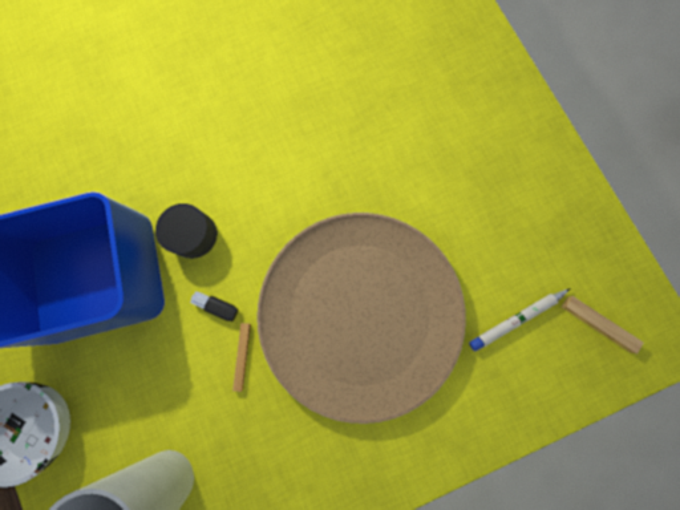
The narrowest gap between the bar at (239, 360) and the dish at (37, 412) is 151 mm.
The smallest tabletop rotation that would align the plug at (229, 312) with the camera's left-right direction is 23°.
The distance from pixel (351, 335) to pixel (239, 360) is 109 mm.
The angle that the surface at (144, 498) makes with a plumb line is 6°.
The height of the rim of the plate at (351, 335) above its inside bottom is 12 mm.
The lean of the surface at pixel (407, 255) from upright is 74°.
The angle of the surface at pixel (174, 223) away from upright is 90°.
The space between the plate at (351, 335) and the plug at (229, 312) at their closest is 22 mm.
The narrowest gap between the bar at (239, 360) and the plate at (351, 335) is 13 mm.
